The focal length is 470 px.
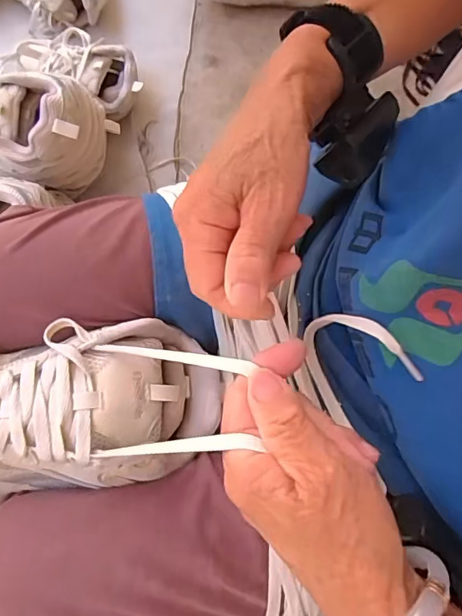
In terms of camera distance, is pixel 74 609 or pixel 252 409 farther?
pixel 74 609

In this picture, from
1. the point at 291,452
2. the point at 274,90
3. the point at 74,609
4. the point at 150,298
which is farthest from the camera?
the point at 150,298

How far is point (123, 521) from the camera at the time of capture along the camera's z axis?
0.30m

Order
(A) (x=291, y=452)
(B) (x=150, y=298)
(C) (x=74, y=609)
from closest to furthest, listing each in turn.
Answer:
(A) (x=291, y=452)
(C) (x=74, y=609)
(B) (x=150, y=298)

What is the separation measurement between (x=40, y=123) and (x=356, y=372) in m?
0.43

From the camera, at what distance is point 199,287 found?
9.67 inches

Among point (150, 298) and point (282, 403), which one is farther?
point (150, 298)

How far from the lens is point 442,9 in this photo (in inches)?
10.88

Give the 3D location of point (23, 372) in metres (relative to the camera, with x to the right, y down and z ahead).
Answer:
(-0.131, 0.039, 0.293)

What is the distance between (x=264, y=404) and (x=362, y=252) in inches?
5.17

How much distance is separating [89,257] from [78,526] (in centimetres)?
17.0

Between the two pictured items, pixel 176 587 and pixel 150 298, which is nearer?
pixel 176 587

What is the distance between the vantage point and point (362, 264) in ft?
0.97

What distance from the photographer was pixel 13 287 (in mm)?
308

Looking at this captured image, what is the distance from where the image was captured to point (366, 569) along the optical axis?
196mm

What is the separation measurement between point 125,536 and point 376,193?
0.27 m

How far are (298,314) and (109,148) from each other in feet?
2.04

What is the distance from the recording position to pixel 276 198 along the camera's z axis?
0.23 meters

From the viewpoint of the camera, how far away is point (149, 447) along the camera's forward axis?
0.26 m

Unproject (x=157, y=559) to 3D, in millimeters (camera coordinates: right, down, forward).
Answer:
(-46, 149, 294)

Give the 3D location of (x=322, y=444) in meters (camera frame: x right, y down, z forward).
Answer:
(0.039, 0.059, 0.215)

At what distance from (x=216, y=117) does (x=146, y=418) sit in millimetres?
703

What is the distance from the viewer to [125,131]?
0.82 metres
